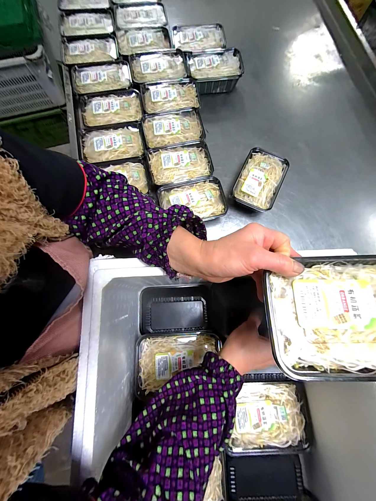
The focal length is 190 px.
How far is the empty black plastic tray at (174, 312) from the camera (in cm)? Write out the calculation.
Opposite edges: (139, 309), (207, 309)
Actual size: about 16.5 cm
Size in the image = 207 - 139 = 68 px
Depth = focal length * actual size / size in the image = 190 * 16.5 / 68 = 46.1 cm
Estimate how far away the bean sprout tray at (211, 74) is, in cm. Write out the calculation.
Opposite edges: (188, 71), (244, 71)
Actual size: about 19.7 cm
Size in the image = 244 - 188 = 56 px
Depth = focal length * actual size / size in the image = 190 * 19.7 / 56 = 66.8 cm
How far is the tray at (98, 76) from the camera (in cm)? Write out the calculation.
Opposite edges: (72, 81), (130, 75)
Actual size: about 19.1 cm
Size in the image = sqrt((130 - 72)^2 + (81 - 75)^2) = 58 px
Depth = focal length * actual size / size in the image = 190 * 19.1 / 58 = 62.6 cm
